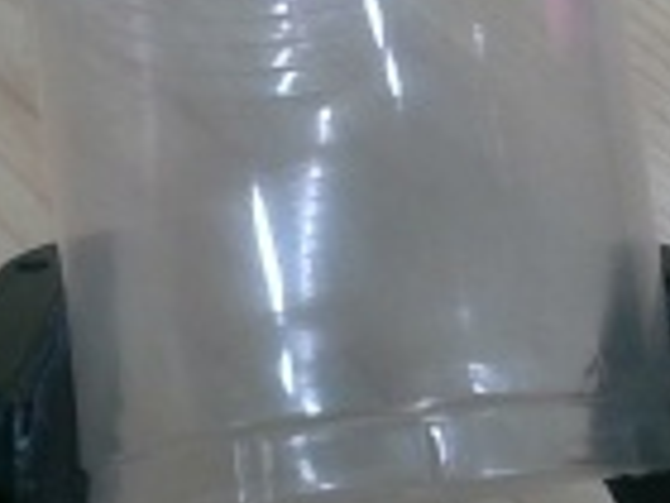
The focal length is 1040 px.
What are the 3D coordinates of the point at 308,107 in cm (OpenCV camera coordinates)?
(-0.2, -1.1, 7.9)

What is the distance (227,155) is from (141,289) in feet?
0.04

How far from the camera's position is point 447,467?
0.254ft

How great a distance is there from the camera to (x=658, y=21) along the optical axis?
17.7cm

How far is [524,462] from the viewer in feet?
0.26

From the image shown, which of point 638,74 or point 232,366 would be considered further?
point 638,74

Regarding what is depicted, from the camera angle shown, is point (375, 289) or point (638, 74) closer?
point (375, 289)

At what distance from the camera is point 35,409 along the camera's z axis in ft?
0.24

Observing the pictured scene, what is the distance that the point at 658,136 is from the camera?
6.82 inches

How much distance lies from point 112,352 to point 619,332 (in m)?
0.04

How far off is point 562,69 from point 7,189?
9.6 cm

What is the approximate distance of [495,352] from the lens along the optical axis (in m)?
0.08

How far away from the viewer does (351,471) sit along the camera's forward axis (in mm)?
76

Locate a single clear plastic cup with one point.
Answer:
(346,155)

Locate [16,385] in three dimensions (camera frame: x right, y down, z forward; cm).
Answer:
(-2.3, 1.0, 7.2)

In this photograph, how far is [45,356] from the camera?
0.255 feet

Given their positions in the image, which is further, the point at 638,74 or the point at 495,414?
the point at 638,74
